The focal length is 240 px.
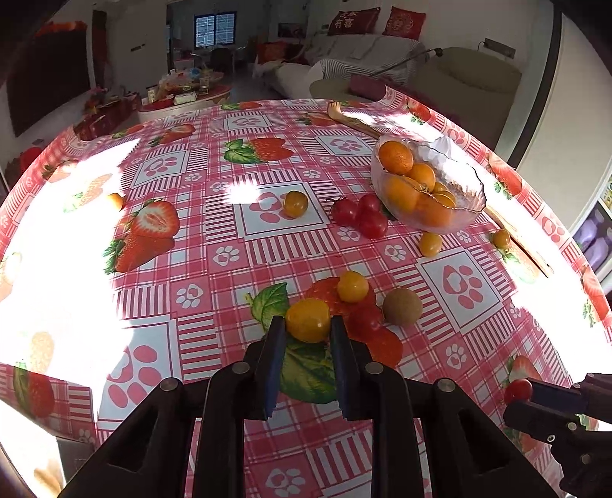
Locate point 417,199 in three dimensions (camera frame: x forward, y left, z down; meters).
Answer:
(0.182, -0.094, -0.043)

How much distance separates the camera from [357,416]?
0.063m

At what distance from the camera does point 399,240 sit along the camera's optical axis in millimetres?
192

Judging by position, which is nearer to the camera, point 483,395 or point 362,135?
point 483,395

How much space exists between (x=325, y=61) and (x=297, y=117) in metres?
1.215

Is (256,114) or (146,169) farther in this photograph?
(256,114)

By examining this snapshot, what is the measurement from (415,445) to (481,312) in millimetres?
158

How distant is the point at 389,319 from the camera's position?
0.133 metres

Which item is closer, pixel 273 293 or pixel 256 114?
pixel 273 293

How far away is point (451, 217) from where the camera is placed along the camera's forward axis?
163 millimetres

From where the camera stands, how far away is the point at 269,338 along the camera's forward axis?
9.7cm

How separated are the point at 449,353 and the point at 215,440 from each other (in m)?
0.147

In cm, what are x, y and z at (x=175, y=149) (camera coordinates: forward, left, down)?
(27.7, 18.2, -14.2)

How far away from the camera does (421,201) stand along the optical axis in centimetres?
17.9

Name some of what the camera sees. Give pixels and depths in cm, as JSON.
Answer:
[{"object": "yellow cherry tomato", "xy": [308, 320], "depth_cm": 11.5}]

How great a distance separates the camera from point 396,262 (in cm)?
17.5

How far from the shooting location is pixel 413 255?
18.2 centimetres

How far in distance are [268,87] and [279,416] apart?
10.744ft
